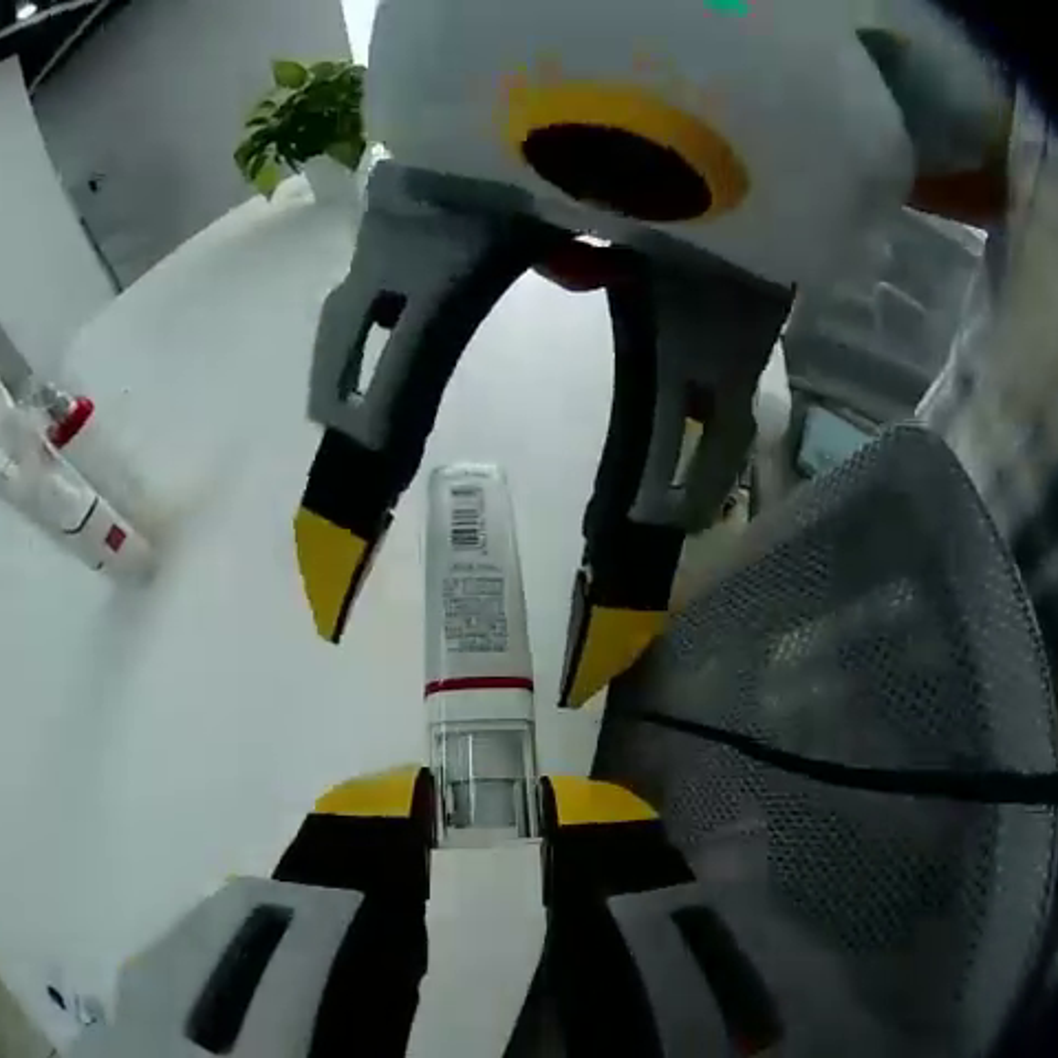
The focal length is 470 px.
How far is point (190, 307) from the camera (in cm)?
54.9
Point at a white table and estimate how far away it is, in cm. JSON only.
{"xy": [192, 706], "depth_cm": 23.7}
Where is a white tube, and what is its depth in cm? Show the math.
Position in the image: (474, 585)
Endpoints: (426, 656), (529, 651)
Size in pixels = √((529 - 426)² + (656 - 651)²) = 103 px
Real size ≈ 2.6 cm
Distance = focal length · real size / size in pixels = 470 · 2.6 / 103 = 11.9 cm
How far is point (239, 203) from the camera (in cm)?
183.1
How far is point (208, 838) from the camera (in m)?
0.196
